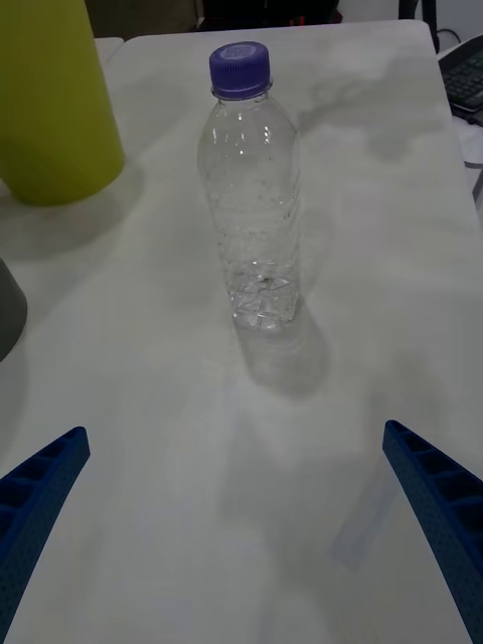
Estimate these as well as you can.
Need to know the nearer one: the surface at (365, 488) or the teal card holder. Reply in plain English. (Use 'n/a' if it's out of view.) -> n/a
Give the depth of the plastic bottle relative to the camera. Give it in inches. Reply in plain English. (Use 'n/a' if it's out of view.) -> That's 9.4 inches.
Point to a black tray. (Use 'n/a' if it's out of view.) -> n/a
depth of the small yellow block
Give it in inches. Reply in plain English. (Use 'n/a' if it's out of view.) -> n/a
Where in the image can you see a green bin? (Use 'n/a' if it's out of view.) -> (49, 101)
